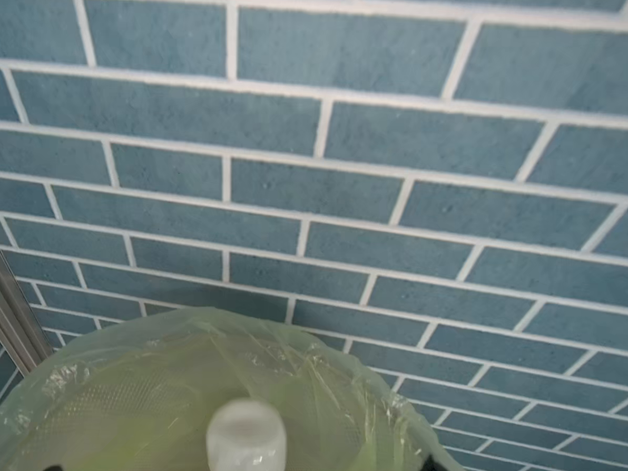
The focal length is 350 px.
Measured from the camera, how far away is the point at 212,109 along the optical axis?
23.0 cm

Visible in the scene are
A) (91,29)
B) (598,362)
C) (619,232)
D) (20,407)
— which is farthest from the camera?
(598,362)

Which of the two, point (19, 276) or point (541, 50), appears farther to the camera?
point (19, 276)

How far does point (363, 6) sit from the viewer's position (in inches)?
7.99

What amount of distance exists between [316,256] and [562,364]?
0.238 m

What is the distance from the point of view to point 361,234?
282 mm

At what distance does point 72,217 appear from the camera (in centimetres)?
28.0

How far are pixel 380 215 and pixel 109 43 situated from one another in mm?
207

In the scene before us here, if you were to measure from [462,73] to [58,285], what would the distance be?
38.8cm

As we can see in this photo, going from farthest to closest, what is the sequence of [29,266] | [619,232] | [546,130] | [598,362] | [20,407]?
[598,362] > [29,266] > [619,232] > [546,130] > [20,407]

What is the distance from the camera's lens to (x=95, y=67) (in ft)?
0.703

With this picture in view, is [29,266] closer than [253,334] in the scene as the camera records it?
No

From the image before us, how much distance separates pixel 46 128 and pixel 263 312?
0.757ft

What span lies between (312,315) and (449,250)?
0.124 meters

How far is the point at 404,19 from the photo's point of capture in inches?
8.16

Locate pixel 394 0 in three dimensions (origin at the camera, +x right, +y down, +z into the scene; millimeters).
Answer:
(36, -108, 203)

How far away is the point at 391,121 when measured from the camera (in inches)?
9.29

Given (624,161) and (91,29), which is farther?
(624,161)

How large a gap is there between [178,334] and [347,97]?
0.179 m

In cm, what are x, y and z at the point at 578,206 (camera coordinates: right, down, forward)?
(16.0, -1.4, 26.7)

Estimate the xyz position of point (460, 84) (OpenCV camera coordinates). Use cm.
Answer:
(7.6, -7.5, 22.5)

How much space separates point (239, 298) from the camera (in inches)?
12.90

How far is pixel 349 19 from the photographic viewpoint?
20.6cm
